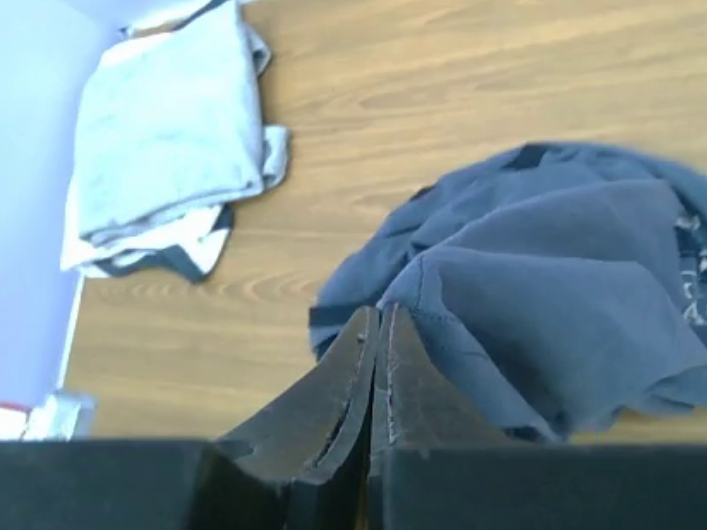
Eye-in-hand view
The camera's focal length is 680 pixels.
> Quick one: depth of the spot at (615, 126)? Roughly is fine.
~47 cm
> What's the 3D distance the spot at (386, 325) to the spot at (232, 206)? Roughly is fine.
~56 cm
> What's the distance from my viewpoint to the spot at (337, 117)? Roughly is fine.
~62 cm
